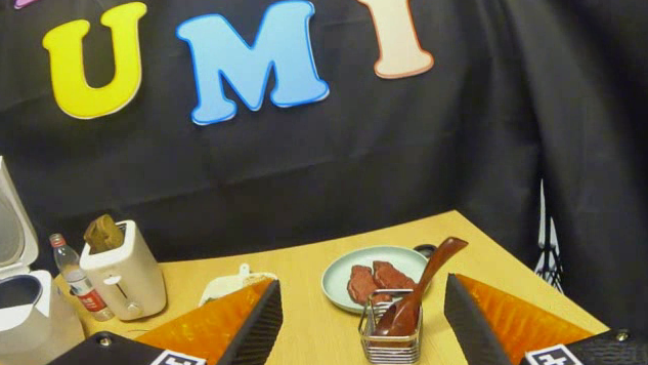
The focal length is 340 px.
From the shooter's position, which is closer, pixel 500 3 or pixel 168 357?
pixel 168 357

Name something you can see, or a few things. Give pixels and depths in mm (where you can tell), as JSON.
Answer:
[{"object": "spoon", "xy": [419, 286], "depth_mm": 370}, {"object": "bottle", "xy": [77, 286]}, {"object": "cooker", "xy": [9, 324]}, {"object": "plate", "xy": [340, 284], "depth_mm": 570}, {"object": "wire holder", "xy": [392, 341]}, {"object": "toaster", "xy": [126, 274], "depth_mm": 488}]

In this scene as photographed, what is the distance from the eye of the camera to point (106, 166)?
0.721m

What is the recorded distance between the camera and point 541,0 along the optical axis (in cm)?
61.3

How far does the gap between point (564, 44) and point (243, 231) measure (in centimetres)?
99.3

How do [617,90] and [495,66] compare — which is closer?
[617,90]

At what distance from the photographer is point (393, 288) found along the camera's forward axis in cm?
50.1

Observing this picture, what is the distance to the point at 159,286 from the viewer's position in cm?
57.2

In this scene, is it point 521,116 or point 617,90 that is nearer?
point 617,90

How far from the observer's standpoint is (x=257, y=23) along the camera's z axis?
2.323ft

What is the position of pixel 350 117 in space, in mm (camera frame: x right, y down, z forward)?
(64, -181, 798)

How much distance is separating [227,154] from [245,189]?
10.5 centimetres

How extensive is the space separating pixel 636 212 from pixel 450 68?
65.6 cm

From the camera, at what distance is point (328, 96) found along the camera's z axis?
0.780 meters

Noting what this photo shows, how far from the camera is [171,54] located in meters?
0.689

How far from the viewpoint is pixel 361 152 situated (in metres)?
0.819

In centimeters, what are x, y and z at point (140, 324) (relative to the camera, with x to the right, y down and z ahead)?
(-35.6, 31.7, 50.6)

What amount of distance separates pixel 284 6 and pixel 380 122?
41.6cm
